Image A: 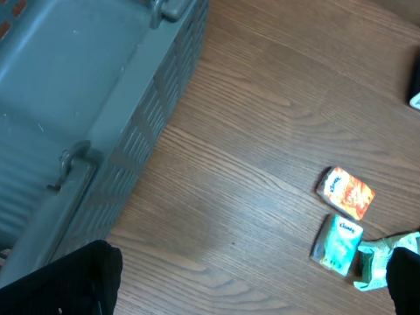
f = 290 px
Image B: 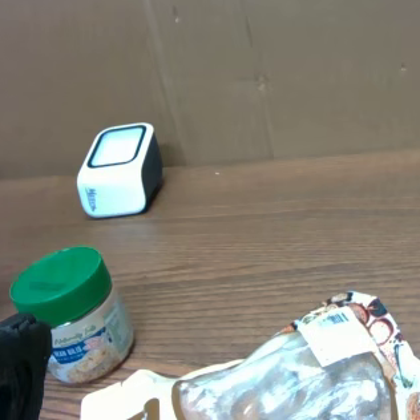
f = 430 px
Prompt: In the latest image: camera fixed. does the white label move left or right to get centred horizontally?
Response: Left.

